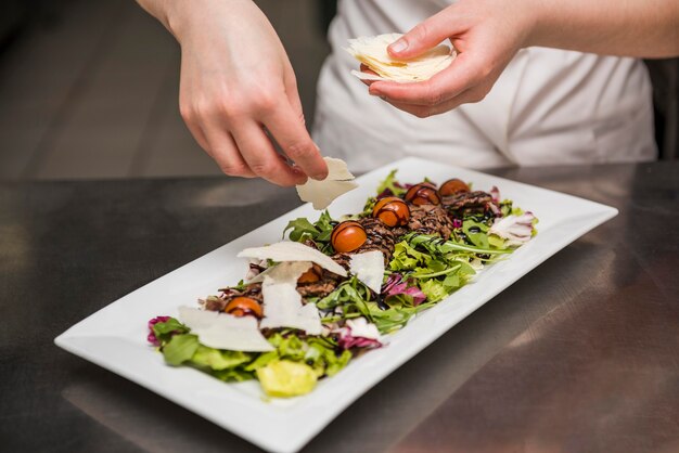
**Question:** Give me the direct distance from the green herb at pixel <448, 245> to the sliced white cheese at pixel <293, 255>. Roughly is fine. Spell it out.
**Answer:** Thirteen centimetres.

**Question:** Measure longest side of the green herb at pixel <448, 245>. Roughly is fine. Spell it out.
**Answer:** Eight centimetres.

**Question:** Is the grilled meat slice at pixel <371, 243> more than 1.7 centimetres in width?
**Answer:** Yep.

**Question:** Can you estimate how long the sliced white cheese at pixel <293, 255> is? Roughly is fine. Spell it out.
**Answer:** Eight centimetres.

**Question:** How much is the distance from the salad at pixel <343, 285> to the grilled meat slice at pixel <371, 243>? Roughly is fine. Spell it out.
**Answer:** Seven centimetres.

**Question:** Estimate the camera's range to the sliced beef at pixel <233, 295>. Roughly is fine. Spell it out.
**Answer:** Eighty-five centimetres.

